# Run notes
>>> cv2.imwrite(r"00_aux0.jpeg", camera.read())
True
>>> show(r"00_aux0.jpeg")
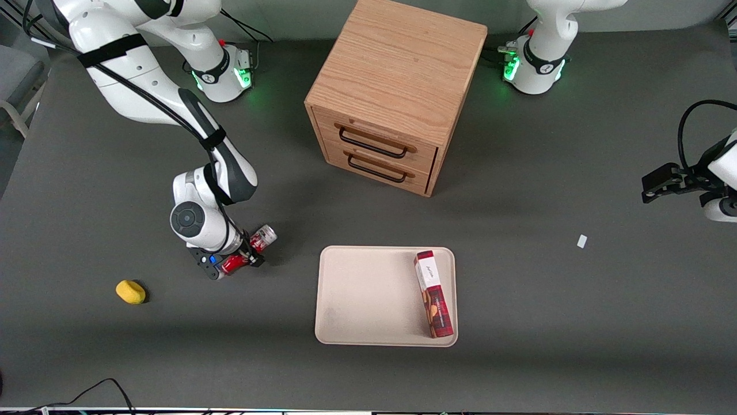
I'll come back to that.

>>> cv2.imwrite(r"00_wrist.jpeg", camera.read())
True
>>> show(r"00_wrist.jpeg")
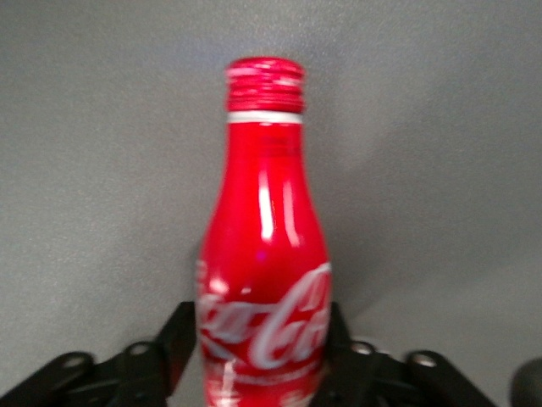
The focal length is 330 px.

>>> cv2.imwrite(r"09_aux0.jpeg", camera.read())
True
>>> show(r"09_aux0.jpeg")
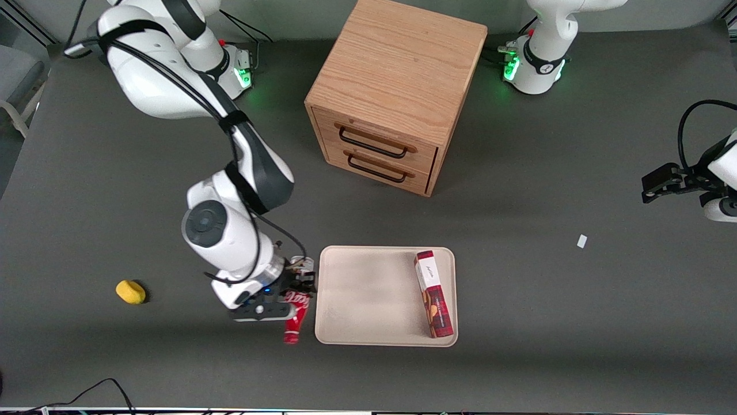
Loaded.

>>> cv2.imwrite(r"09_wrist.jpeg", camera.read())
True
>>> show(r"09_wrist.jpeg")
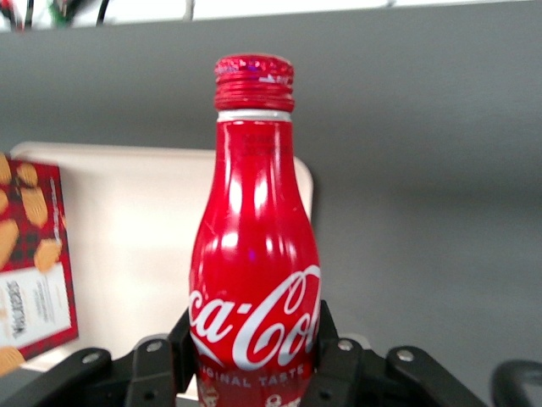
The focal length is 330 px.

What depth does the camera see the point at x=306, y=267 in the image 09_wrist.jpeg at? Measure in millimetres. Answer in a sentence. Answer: The point at x=306, y=267 in the image 09_wrist.jpeg appears at a camera distance of 109 millimetres.
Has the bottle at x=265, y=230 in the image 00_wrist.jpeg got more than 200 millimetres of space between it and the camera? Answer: nope
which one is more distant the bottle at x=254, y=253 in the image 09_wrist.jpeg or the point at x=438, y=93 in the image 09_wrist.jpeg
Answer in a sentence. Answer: Ranking the bottle at x=254, y=253 in the image 09_wrist.jpeg and the point at x=438, y=93 in the image 09_wrist.jpeg by depth, the farther comes out as the point at x=438, y=93 in the image 09_wrist.jpeg.
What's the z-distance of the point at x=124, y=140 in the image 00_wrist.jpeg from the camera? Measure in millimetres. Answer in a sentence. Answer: The point at x=124, y=140 in the image 00_wrist.jpeg appears at a camera distance of 142 millimetres.
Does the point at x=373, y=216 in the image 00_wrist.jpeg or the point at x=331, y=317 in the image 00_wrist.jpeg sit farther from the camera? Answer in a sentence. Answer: Given the point at x=373, y=216 in the image 00_wrist.jpeg and the point at x=331, y=317 in the image 00_wrist.jpeg, the farther one from the lens is the point at x=373, y=216 in the image 00_wrist.jpeg.
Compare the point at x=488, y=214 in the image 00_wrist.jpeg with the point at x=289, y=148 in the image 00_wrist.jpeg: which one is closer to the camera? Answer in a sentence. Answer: Of the point at x=488, y=214 in the image 00_wrist.jpeg and the point at x=289, y=148 in the image 00_wrist.jpeg, the one in front from the camera's view is the point at x=289, y=148 in the image 00_wrist.jpeg.
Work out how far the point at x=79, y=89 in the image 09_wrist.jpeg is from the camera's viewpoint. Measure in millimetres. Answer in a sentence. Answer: The point at x=79, y=89 in the image 09_wrist.jpeg lies at roughly 400 millimetres from the camera.
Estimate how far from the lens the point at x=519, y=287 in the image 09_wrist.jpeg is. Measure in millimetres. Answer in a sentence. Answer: The scene depth at the point at x=519, y=287 in the image 09_wrist.jpeg is 310 millimetres.
